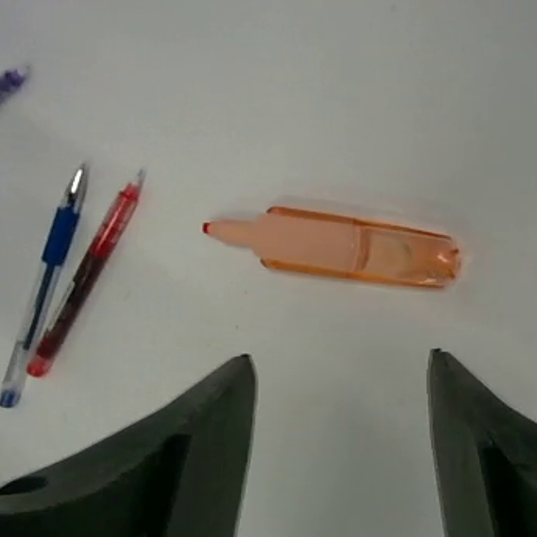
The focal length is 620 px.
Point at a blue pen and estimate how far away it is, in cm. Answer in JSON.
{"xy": [67, 215], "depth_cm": 30.7}
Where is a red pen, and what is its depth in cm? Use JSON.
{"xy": [119, 215], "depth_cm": 29.4}
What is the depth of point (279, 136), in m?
0.27
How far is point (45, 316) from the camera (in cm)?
31.9
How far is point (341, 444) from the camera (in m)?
0.26
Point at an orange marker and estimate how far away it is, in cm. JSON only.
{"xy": [302, 242], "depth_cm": 24.9}
